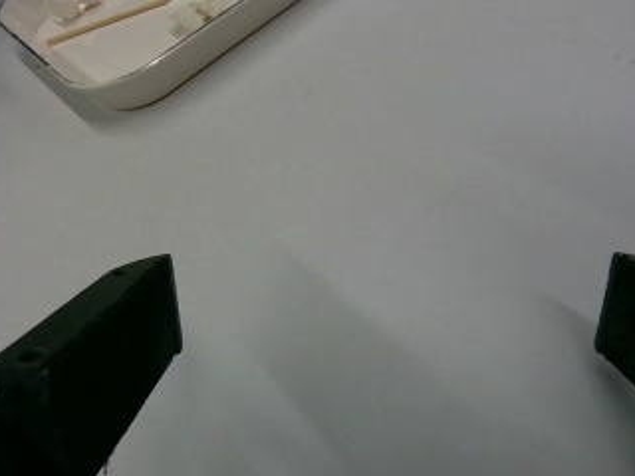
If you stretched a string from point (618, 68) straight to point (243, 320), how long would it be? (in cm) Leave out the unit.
15.0
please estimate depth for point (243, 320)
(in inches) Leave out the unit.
4.8
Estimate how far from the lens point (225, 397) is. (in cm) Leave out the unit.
11.1
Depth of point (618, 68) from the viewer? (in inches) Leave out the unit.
5.5
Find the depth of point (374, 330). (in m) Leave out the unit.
0.111
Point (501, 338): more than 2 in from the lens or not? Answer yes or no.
yes
